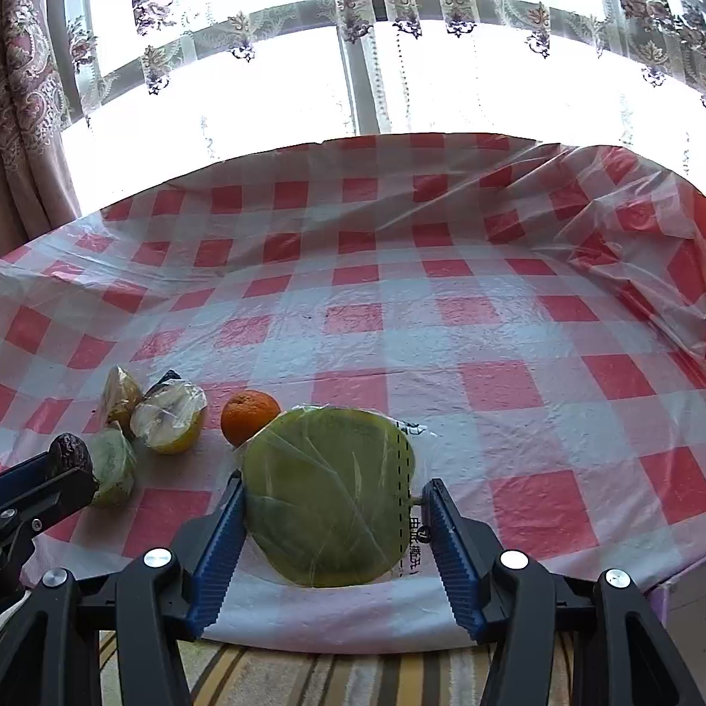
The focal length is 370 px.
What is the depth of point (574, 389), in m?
0.23
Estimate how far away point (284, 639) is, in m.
0.15
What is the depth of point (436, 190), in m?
0.49
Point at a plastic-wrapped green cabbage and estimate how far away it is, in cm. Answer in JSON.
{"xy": [326, 475], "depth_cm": 11.2}
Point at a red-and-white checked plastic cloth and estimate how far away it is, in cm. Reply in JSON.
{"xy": [535, 303], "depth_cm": 33.1}
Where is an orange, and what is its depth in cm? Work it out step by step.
Pixel: (249, 411)
Edges: (222, 432), (269, 394)
Size in the image = sqrt((269 - 222)**2 + (432 - 394)**2) = 60 px
True size ~ 4.0 cm
Distance = focal length * true size / size in the image = 370 * 4.0 / 60 = 24.7 cm
